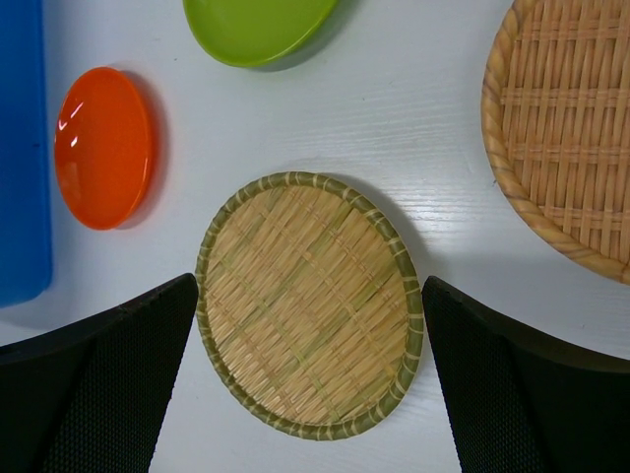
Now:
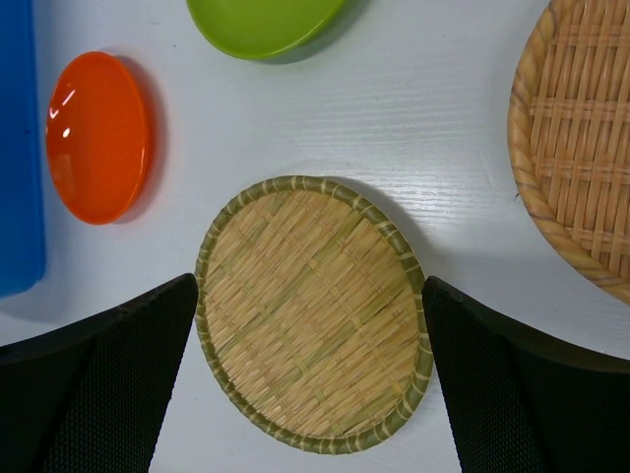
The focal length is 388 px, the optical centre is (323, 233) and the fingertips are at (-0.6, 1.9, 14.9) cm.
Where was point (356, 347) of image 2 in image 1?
[350, 334]
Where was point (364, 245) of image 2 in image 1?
[355, 234]
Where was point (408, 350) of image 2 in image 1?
[398, 332]
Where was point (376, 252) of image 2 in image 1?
[366, 240]
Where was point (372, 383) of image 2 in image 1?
[366, 368]
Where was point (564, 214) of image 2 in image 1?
[537, 193]
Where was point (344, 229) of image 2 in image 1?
[335, 220]
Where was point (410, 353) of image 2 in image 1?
[401, 335]
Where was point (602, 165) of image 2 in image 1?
[569, 147]
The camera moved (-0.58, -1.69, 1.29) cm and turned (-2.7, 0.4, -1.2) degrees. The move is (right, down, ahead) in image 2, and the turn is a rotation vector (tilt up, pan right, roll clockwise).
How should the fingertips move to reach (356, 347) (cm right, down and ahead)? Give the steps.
Same point in image 1: (350, 334)
Lens distortion: small
With the camera's turn undone = (350, 334) rotated by (2.7, -0.4, 1.2) degrees = (345, 315)
Shift in y = 315 - 347 = -32 px
Pixels from centre = 315 - 233 = 82 px
Depth = (focal length · move down - pixels from centre · move ahead) / shift = (388 · (-1.69) - 82 · 1.29) / (-32) = (-655.72 - 105.78) / (-32) = -761.5 / (-32) = 23.8 cm
Right of the camera = (x - centre x) · depth / focal length = (356 - 323) · 23.8 / 388 = 2.0 cm
Down from the camera = (y - centre y) · depth / focal length = (347 - 233) · 23.8 / 388 = 7.0 cm
From the fingertips = (right, down, depth) - fingertips = (2.0, 7.0, 23.8) - (-0.6, 1.9, 14.9) = (2.6, 5.1, 8.9) cm
Between the fingers? no
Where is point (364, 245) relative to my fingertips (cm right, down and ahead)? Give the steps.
Same point in image 1: (355, 234)
Lens distortion: small
With the camera's turn undone = (355, 234) rotated by (2.7, -0.4, 1.2) degrees = (352, 216)
Shift in y = 216 - 245 = -29 px
Pixels from centre = 216 - 233 = -17 px
Depth = (focal length · move down - pixels from centre · move ahead) / shift = (388 · (-1.69) - (-17) · 1.29) / (-29) = (-655.72 - (-21.93)) / (-29) = -633.79 / (-29) = 21.9 cm
Right of the camera = (x - centre x) · depth / focal length = (364 - 323) · 21.9 / 388 = 2.3 cm
Down from the camera = (y - centre y) · depth / focal length = (245 - 233) · 21.9 / 388 = 0.7 cm
From the fingertips = (right, down, depth) - fingertips = (2.3, 0.7, 21.9) - (-0.6, 1.9, 14.9) = (2.9, -1.2, 7.0) cm
Between the fingers? no
